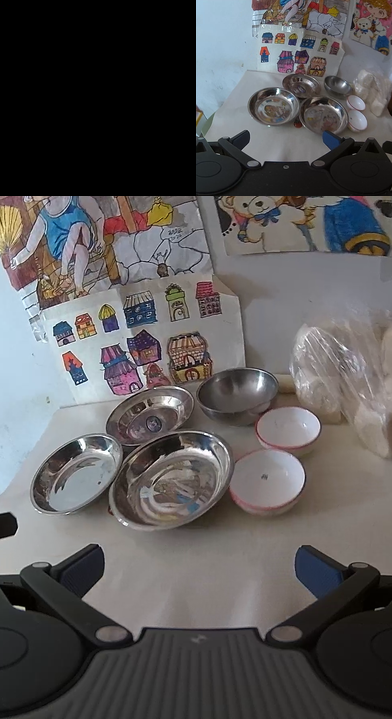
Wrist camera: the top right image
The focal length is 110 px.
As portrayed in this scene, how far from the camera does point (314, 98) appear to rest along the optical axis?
0.403 meters

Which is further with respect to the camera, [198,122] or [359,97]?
[198,122]

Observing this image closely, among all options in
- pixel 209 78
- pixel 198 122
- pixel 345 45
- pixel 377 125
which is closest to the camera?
pixel 377 125

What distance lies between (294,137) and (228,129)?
0.646ft

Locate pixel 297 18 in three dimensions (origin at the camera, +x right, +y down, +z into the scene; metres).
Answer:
(0.021, -0.317, 0.369)

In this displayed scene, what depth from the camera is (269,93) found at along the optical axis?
40.2 cm

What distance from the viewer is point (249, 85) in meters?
0.451

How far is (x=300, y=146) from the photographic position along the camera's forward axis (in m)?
0.290

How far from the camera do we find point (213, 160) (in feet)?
0.161

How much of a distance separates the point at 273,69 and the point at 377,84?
0.482 m

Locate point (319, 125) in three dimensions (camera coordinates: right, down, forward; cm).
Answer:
(7.9, 8.4, 33.9)

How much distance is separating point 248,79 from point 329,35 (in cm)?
40.7

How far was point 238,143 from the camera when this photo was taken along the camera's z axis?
97 mm

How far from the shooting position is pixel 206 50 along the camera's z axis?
1.455 ft

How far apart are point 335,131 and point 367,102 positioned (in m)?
0.285

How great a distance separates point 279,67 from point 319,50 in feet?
0.674

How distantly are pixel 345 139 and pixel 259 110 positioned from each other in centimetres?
31.4

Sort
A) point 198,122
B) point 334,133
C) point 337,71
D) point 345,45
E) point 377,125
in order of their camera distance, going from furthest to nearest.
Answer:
point 198,122
point 337,71
point 345,45
point 377,125
point 334,133

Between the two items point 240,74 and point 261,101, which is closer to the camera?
point 261,101

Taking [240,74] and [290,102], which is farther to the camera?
[240,74]

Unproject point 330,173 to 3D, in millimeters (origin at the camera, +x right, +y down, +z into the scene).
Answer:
(21, 40, 49)

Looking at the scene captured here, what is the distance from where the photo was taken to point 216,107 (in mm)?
751

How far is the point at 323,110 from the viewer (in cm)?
38.6
